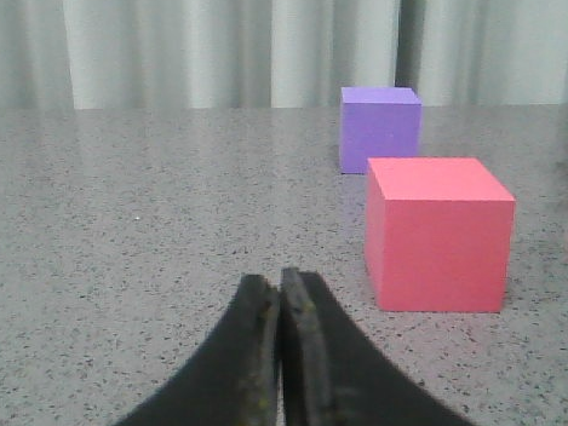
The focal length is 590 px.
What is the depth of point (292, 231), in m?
0.382
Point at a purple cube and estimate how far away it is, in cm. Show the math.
Location: (380, 119)
Edges: (340, 130), (419, 130)
Apparent size = 419 − 340 = 79 px
True size ≈ 6.2 cm
Depth = focal length × true size ÷ apparent size = 590 × 6.2 ÷ 79 = 46.3 cm
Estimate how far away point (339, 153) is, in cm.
53.1
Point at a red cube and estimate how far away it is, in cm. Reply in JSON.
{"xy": [440, 213], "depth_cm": 27.7}
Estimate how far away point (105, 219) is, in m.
0.402
